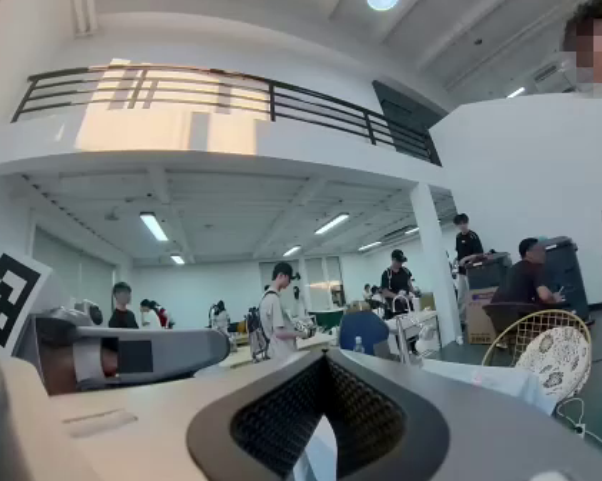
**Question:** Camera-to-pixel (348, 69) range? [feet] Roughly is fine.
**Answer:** 11 feet

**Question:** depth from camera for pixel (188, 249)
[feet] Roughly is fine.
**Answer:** 17 feet

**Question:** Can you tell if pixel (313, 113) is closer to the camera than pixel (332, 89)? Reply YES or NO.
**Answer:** YES

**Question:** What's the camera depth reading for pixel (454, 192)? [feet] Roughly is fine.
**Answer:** 10 feet

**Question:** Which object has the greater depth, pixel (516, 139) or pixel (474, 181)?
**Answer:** pixel (474, 181)

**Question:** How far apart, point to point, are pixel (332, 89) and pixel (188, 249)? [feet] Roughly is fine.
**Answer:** 16 feet

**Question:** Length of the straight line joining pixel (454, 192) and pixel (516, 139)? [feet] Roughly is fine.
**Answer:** 4 feet

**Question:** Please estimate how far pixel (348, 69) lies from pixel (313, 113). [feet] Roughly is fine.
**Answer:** 6 feet

